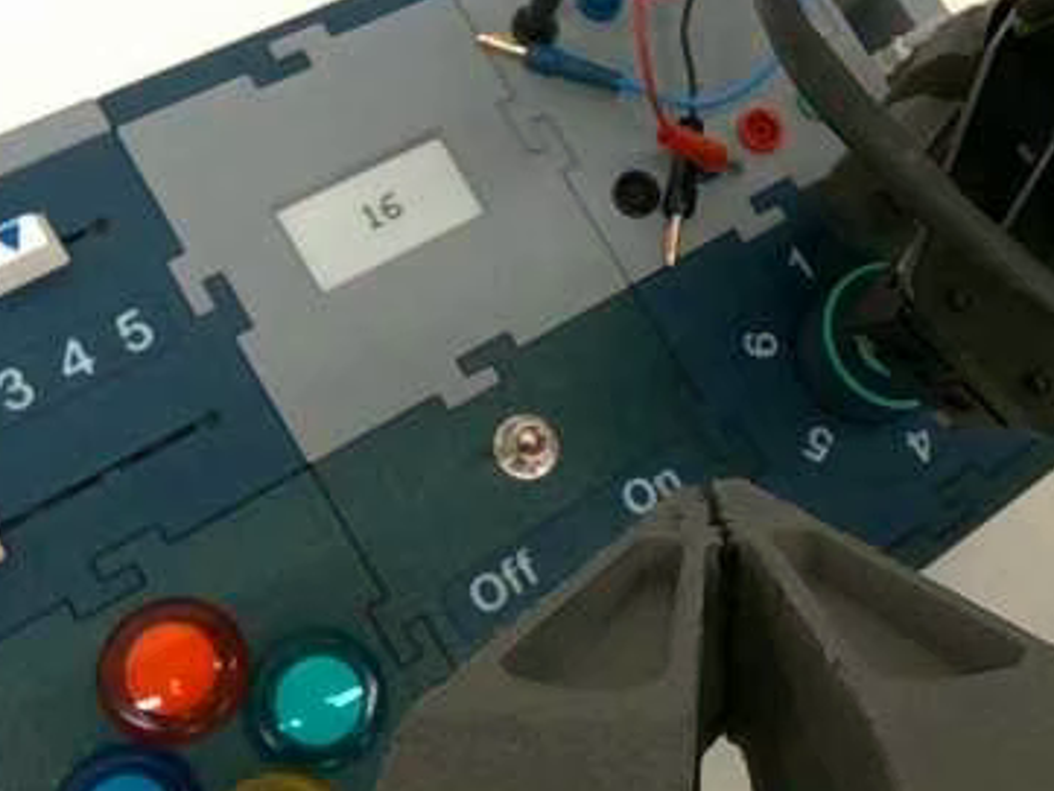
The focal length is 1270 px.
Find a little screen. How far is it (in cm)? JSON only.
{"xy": [378, 214], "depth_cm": 33.8}
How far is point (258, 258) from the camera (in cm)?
32.6
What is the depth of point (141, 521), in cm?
30.0
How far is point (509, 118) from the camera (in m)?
0.357
